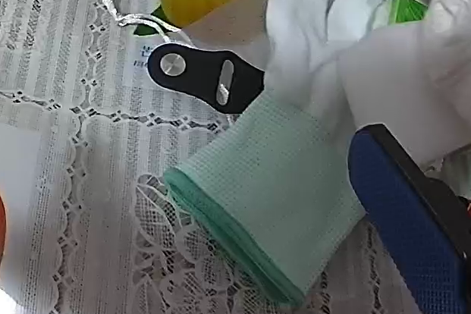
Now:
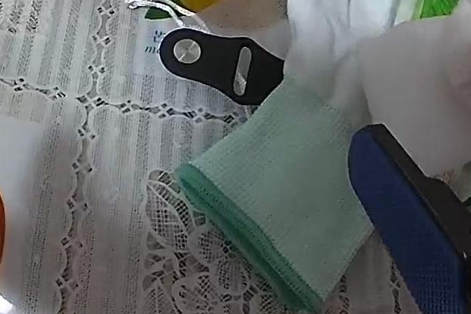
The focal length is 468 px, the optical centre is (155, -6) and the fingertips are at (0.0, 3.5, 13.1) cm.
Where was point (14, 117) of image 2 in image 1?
[13, 127]
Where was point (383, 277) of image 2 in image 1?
[363, 275]
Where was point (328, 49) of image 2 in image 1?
[304, 61]
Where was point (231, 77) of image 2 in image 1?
[215, 88]
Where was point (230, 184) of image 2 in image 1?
[214, 187]
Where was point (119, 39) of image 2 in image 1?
[109, 54]
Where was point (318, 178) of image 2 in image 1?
[300, 180]
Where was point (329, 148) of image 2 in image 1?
[309, 152]
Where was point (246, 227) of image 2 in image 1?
[230, 226]
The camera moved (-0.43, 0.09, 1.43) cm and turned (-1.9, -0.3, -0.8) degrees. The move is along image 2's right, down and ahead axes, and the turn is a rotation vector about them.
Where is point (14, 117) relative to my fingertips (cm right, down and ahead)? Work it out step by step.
In image 1: (13, 127)
Lens distortion: too large to triangulate
Estimated depth ≈ 15.8 cm
Right of the camera ≈ -5.1 cm
Down from the camera ≈ 4.4 cm
Offset = (right, down, depth) − fingertips = (-5.1, 4.4, 15.8) − (0.0, 3.5, 13.1) = (-5.1, 0.9, 2.7) cm
Between the fingers? no
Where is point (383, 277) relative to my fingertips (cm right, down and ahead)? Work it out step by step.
In image 1: (363, 275)
Lens distortion: too large to triangulate
Estimated depth ≈ 14.0 cm
Right of the camera ≈ 8.8 cm
Down from the camera ≈ 10.9 cm
Offset = (right, down, depth) − fingertips = (8.8, 10.9, 14.0) − (0.0, 3.5, 13.1) = (8.8, 7.4, 0.9) cm
Between the fingers? no
